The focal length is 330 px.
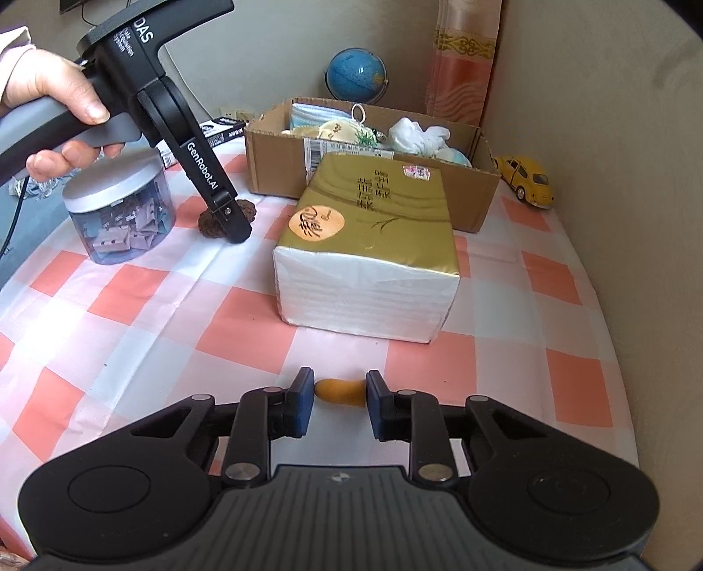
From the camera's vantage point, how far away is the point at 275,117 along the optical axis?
0.306 metres

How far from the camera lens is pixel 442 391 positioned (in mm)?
175

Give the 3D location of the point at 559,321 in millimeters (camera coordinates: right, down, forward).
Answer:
(169, 16, 215)

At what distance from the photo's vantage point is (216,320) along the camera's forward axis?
0.199 meters

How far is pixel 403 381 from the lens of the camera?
17.8cm

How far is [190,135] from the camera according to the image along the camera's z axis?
0.141 meters

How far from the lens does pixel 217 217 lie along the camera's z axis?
0.189 metres

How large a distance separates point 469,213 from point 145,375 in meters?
0.280

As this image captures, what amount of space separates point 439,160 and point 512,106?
1.574 ft

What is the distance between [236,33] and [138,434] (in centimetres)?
145.7

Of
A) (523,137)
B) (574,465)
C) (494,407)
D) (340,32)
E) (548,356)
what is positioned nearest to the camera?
(574,465)

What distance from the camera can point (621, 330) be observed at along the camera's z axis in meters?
0.201

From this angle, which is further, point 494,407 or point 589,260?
point 589,260

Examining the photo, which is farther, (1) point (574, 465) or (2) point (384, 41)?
(2) point (384, 41)

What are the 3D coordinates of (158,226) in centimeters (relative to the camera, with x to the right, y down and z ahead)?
(-16.0, -6.5, 24.7)

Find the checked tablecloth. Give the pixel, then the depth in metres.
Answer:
(145,308), 0.201 metres

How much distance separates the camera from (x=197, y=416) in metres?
0.076

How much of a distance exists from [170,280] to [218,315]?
0.188 feet
